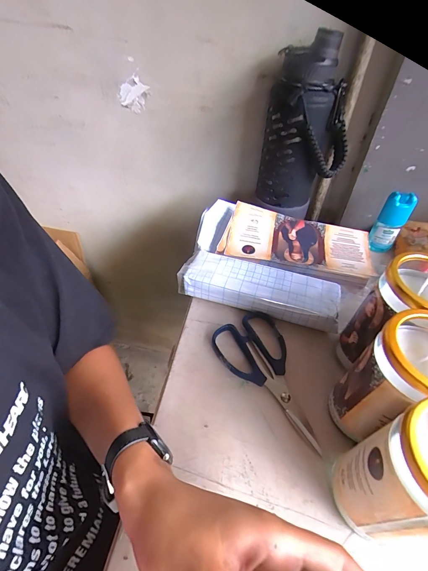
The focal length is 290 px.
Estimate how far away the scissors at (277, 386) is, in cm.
33.7
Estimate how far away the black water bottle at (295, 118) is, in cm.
43.7
